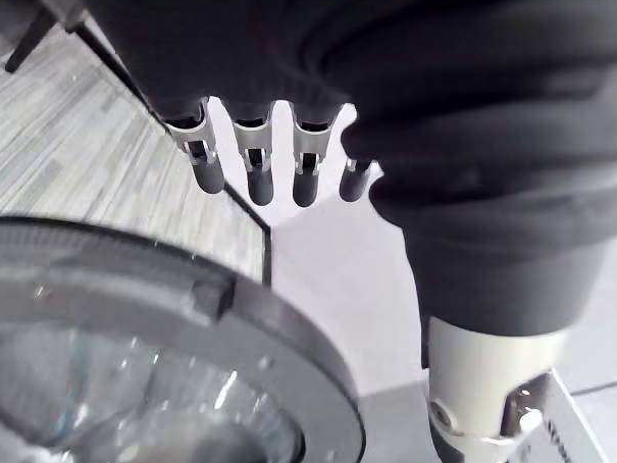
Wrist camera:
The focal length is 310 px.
- Can you see whether the spot at [554, 449] or the spot at [87, 362] is farther from the camera?
- the spot at [554, 449]
- distance from camera to the spot at [122, 54] (cm)?
- 7.7 cm
- Compared with the spot at [428, 168], is the spot at [31, 327] farther from the camera? Answer yes or no.
- yes
- The spot at [612, 210] vs the spot at [167, 383], which is nearer the lens?
- the spot at [612, 210]
- In the actual world, the spot at [554, 449] is how far from the spot at [31, 327] (cm)?
- 40.7 cm
